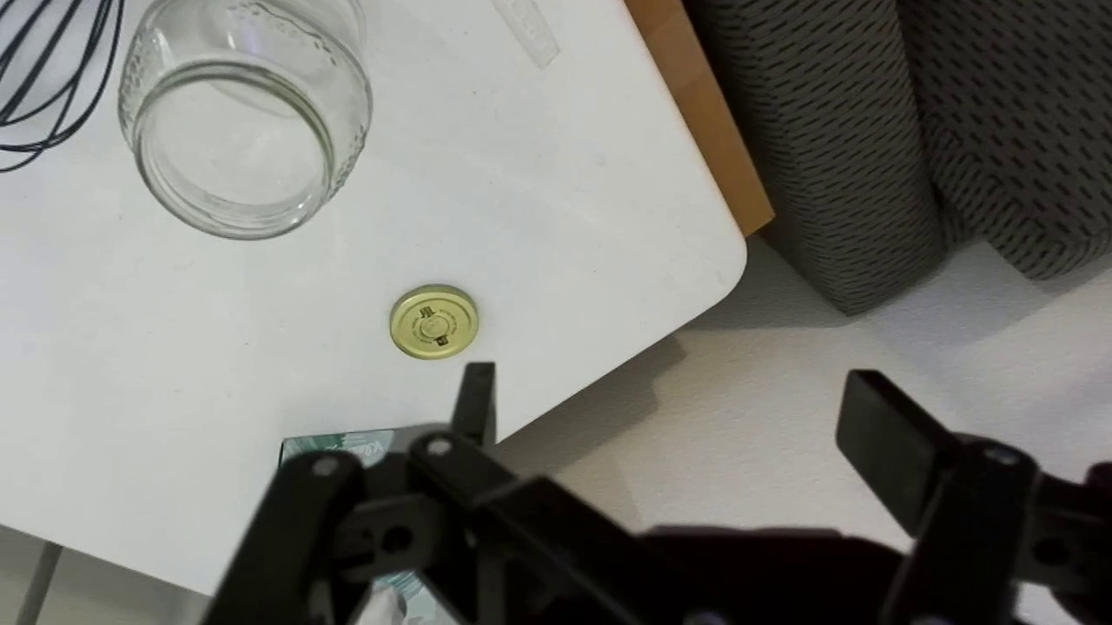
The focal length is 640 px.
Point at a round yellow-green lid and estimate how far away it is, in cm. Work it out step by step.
Location: (434, 318)
Edge pixels: (391, 322), (478, 322)
Size in the image = 478 − 391 = 87 px
Physical size ≈ 6.4 cm
Depth = focal length × physical size / size in the image = 640 × 6.4 / 87 = 47.1 cm
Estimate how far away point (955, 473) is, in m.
0.106
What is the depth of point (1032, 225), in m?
0.543
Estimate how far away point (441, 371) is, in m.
0.519
